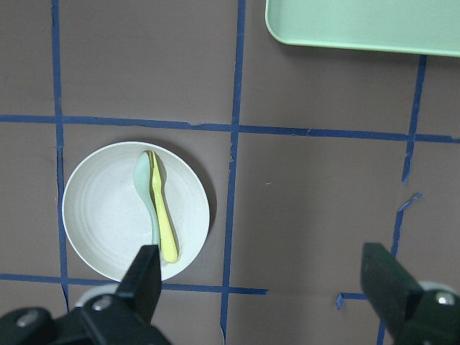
Q: Can you confirm the plate at (108, 226) lies to the right of the end effector?
A: no
Q: Which way is the pale mint-green spoon from the fingertips, left or right, and how far?
A: left 14 centimeters
Q: Determine if the end effector, advanced 70 centimeters along its pointing direction, would still be short of the plate at (108, 226).
A: no
